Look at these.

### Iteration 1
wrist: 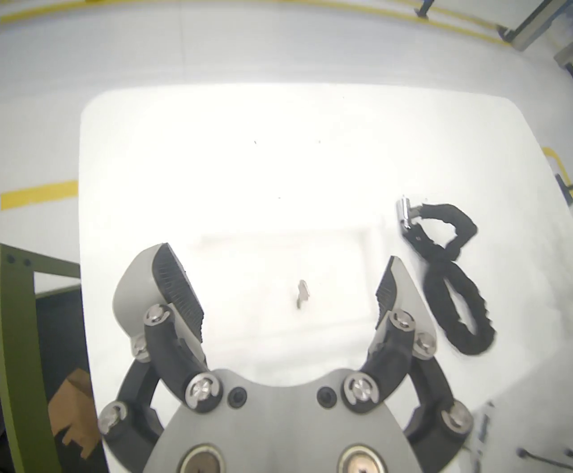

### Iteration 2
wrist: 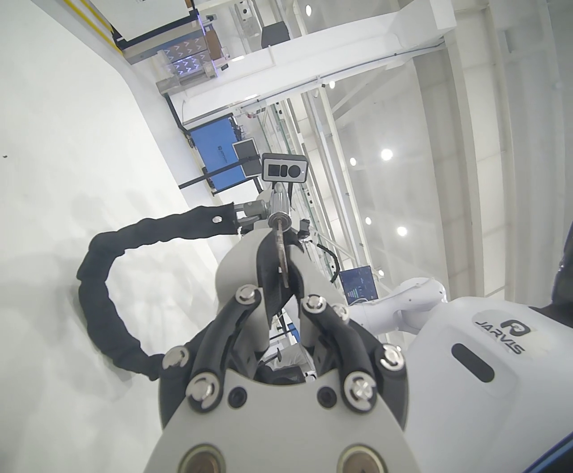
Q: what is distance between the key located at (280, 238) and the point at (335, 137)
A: Estimated: 208.0 inches.
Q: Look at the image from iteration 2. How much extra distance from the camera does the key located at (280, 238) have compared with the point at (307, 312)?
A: About 1.6 inches further away.
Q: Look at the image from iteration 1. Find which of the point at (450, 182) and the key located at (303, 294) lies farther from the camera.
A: The point at (450, 182).
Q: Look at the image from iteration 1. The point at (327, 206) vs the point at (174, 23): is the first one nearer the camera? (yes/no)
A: yes
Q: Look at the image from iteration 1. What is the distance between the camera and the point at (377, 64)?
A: It's roughly 62.2 inches from the lens.
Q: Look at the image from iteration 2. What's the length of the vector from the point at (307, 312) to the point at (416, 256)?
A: Looks like 220.1 inches.
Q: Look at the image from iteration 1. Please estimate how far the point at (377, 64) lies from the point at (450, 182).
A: Somewhere around 71.1 inches.
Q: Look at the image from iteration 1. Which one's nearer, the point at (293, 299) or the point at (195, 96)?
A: The point at (293, 299) is closest.
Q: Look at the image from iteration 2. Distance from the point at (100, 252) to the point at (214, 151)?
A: 184.7 inches or so.
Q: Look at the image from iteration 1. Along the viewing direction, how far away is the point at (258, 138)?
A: The point at (258, 138) sits about 12.9 inches away.
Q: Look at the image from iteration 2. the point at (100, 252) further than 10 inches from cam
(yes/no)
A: no
